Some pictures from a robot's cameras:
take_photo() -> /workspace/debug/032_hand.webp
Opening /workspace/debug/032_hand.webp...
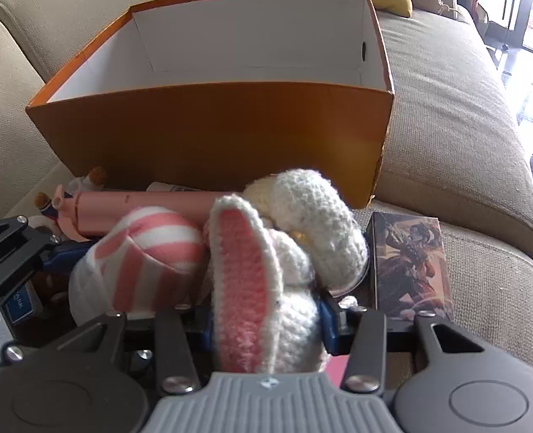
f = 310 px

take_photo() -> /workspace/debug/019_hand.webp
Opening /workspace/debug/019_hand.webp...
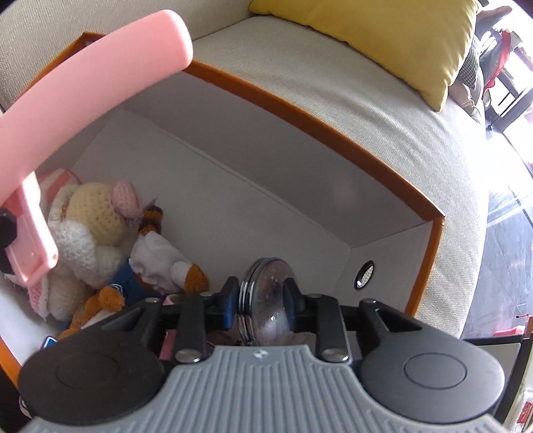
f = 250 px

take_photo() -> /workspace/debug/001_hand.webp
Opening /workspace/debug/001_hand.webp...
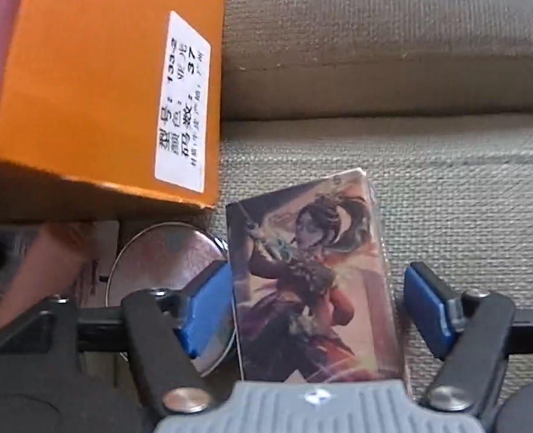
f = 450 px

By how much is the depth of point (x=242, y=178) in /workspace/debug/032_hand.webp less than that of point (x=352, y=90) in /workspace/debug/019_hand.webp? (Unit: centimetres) 7.7 cm.
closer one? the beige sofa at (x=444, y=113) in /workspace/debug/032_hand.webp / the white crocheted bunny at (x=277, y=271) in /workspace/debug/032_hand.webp The white crocheted bunny.
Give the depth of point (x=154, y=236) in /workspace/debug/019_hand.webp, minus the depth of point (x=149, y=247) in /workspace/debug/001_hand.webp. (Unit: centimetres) -4.2 cm.
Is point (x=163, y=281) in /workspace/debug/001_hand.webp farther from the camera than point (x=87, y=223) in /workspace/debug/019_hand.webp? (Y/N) Y.
